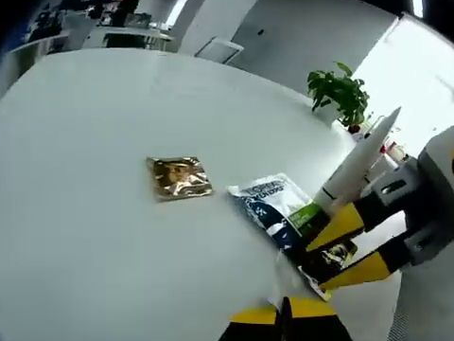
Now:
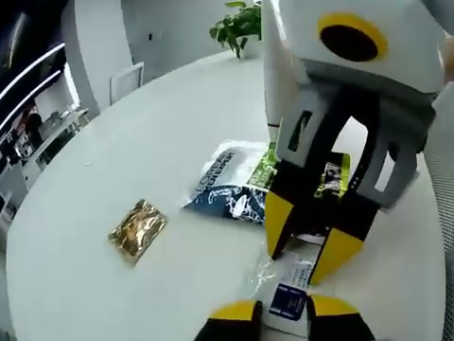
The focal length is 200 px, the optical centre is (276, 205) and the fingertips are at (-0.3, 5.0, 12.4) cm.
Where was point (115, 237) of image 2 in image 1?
[154, 164]
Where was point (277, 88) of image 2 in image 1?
[352, 174]
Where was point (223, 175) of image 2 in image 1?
[272, 198]
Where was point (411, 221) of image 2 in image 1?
[375, 309]
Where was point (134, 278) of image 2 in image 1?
[156, 216]
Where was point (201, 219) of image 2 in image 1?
[241, 215]
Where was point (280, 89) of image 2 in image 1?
[354, 174]
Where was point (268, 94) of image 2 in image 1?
[342, 171]
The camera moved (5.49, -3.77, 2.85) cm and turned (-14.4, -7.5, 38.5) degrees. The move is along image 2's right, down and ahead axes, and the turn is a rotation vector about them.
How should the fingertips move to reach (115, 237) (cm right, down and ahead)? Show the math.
In image 1: (154, 164)
Lens distortion: too large to triangulate
Depth by eye ≈ 16.3 cm
Right of the camera ≈ -17.6 cm
Down from the camera ≈ 3.4 cm
Offset = (right, down, depth) - fingertips = (-17.6, 3.4, 16.3) - (-0.3, 5.0, 12.4) = (-17.3, -1.6, 3.9) cm
Would the fingertips close on that exact spot? no
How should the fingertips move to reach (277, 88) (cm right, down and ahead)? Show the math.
In image 1: (352, 174)
Lens distortion: significant, but it mostly cancels in the depth
Without the rotation = (352, 174) rotated by (14.4, 7.5, -38.5) degrees = (331, 61)
Parallax in x = 331 - 277 = 54 px
Pixels from centre = 331 - 276 = 55 px
Depth = (focal length · move right - pixels from centre · move ahead) / parallax = (200 · 5.49 - 55 · 2.85) / 54 = (1098 - 156.75) / 54 = 941.25 / 54 = 17.4 cm
Right of the camera ≈ 0.1 cm
Down from the camera ≈ -11.6 cm
Offset = (right, down, depth) - fingertips = (0.1, -11.6, 17.4) - (-0.3, 5.0, 12.4) = (0.4, -16.6, 5.0) cm
Would the fingertips close on that exact spot? no
